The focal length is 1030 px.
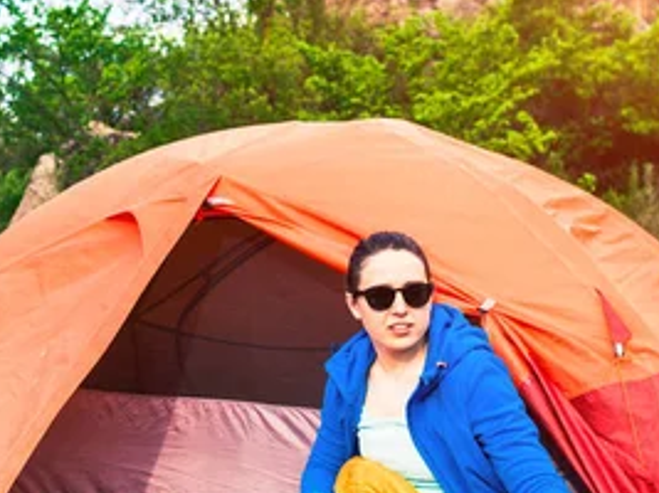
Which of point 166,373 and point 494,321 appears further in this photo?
point 166,373

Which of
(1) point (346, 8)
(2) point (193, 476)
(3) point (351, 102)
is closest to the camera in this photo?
(2) point (193, 476)

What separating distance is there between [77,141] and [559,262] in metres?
17.6

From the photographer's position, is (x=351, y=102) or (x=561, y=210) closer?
(x=561, y=210)

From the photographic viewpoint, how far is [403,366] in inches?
136

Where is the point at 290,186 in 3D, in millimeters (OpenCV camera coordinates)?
(-158, -239, 4083)

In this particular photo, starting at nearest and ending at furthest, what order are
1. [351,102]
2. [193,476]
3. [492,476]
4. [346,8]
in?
[492,476] → [193,476] → [351,102] → [346,8]

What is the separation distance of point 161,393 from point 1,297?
5.17ft

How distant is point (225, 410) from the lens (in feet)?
17.6

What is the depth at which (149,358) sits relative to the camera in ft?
18.1

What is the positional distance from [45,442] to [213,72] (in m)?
16.1

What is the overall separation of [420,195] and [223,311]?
1686 mm

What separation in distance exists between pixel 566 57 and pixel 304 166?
25191 millimetres

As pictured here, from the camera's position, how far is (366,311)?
131 inches

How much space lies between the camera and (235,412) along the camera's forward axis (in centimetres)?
535

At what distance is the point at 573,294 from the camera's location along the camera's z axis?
390 cm

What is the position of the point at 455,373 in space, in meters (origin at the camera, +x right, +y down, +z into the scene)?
(0.38, 0.39, 3.27)

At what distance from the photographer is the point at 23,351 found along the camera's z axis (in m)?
3.91

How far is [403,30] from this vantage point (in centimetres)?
2080

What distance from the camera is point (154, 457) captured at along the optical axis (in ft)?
16.7

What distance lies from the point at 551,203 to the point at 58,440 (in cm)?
259

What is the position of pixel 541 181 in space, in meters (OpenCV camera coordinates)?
(0.94, -0.30, 4.85)

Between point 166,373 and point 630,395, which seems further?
point 166,373
